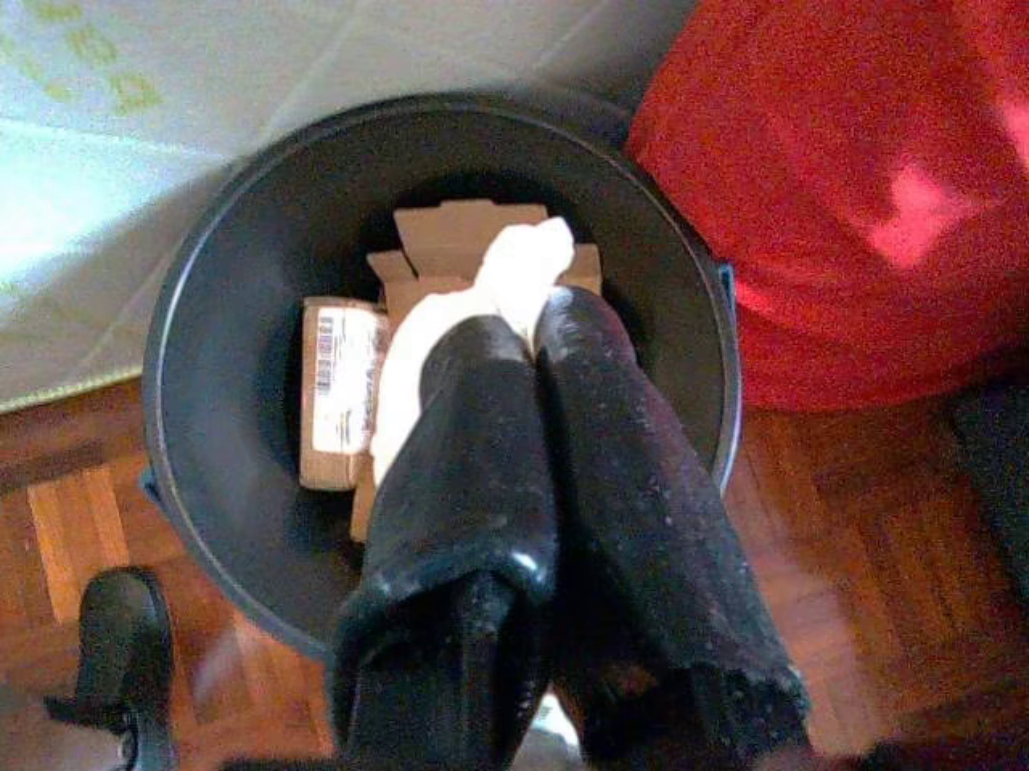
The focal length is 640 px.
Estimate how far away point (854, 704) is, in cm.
57.8
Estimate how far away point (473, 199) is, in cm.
39.0
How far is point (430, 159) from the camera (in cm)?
35.5
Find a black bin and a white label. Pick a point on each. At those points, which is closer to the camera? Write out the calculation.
Black bin: pixel (286, 233), depth ≈ 36.4 cm
White label: pixel (351, 333), depth ≈ 42.4 cm
Comparison: 36.4 < 42.4
Closer: black bin
